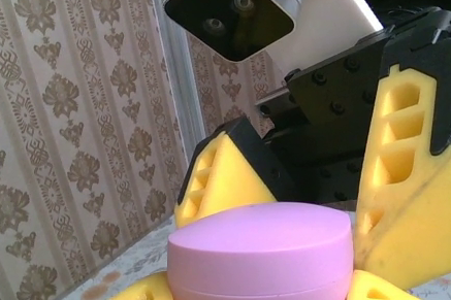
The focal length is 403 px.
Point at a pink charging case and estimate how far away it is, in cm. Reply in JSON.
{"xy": [260, 270], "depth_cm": 7.2}
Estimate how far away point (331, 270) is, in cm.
7.6
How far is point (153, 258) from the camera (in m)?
0.70
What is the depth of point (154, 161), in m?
0.85
